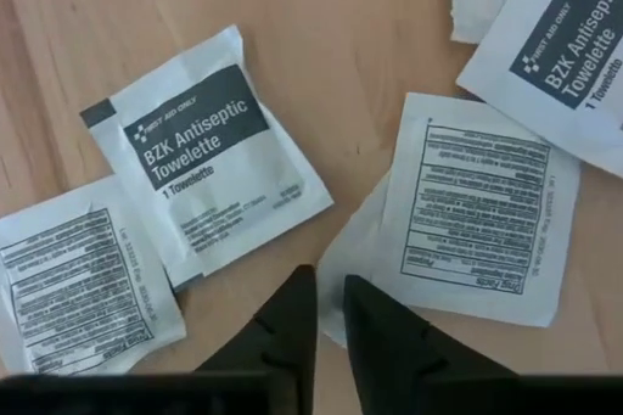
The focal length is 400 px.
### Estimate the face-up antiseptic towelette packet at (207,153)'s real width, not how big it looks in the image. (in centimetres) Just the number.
4.2

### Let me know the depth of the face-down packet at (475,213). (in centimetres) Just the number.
10.1

